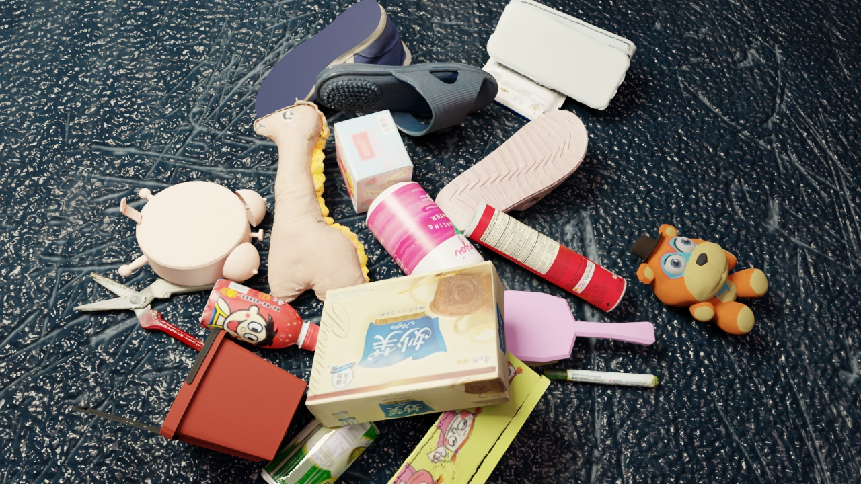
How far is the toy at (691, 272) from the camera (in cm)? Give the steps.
Edges: (632, 252), (752, 312)
Actual span across the view ≈ 17.8 cm
Span in pixels = sqrt((752 - 632)^2 + (312 - 252)^2) = 134 px
Focal length ≈ 620 px
Depth = focal length * actual span / span in pixels = 620 * 17.8 / 134 = 82.4 cm
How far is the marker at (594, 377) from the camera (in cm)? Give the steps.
Edges: (544, 374), (658, 381)
Actual span across the view ≈ 14.4 cm
Span in pixels = sqrt((658 - 544)^2 + (381 - 374)^2) = 114 px
Depth = focal length * actual span / span in pixels = 620 * 14.4 / 114 = 78.3 cm
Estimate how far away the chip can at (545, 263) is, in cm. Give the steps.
Edges: (472, 217), (621, 298)
Actual span across the view ≈ 22.2 cm
Span in pixels = sqrt((621 - 472)^2 + (298 - 217)^2) = 170 px
Depth = focal length * actual span / span in pixels = 620 * 22.2 / 170 = 81.0 cm
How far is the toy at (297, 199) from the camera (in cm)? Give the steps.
Edges: (302, 101), (320, 300)
Actual span across the view ≈ 25.9 cm
Span in pixels = sqrt((320 - 302)^2 + (300 - 101)^2) = 200 px
Depth = focal length * actual span / span in pixels = 620 * 25.9 / 200 = 80.3 cm
